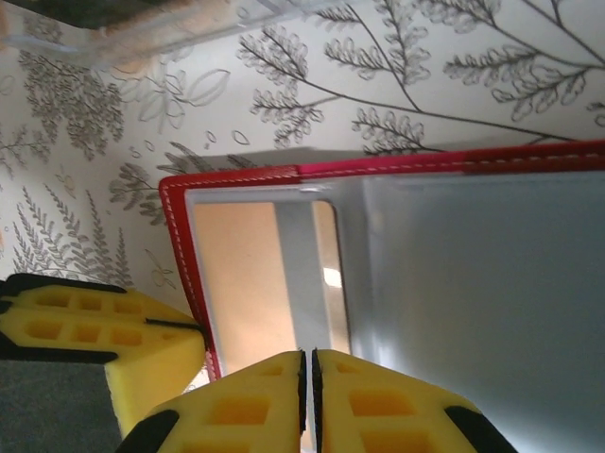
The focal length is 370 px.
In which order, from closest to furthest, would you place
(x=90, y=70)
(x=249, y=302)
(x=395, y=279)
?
(x=395, y=279), (x=249, y=302), (x=90, y=70)

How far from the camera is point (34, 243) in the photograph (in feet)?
0.75

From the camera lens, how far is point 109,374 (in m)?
0.11

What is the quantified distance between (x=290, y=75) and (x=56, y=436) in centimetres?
12.3

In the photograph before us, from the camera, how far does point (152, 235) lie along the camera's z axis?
15.7 cm

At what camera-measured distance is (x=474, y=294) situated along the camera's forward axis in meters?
0.09

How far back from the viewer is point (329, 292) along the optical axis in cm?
10.9

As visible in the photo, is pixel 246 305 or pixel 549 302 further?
pixel 246 305

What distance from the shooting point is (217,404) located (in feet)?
0.22

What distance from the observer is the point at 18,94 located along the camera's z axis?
0.19 metres

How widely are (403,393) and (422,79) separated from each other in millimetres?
68

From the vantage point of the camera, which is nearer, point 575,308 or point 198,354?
point 575,308

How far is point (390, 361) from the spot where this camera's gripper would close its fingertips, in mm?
27

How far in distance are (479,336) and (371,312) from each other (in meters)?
0.03

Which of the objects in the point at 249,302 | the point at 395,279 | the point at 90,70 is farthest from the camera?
the point at 90,70

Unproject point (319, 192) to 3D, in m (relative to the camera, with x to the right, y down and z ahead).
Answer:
(0.004, -0.009, 0.103)

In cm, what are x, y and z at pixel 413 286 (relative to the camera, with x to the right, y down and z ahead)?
(2.8, 1.6, 9.6)

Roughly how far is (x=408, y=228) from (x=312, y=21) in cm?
5.9

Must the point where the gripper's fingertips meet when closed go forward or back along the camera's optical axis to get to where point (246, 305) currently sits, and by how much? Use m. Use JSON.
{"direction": "forward", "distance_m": 0.033}

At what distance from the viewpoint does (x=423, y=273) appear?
0.306ft

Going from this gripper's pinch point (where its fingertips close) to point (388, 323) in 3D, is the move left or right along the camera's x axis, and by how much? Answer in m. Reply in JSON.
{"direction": "right", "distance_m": 0.022}

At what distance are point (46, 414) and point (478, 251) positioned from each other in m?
0.12

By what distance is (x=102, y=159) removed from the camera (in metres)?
0.16

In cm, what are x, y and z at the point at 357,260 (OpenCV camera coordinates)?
(1.5, 1.0, 10.3)

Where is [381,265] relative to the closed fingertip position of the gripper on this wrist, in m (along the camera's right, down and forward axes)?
(0.019, -0.025, 0.007)

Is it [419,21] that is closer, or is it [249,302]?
[419,21]

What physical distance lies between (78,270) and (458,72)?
21.0cm
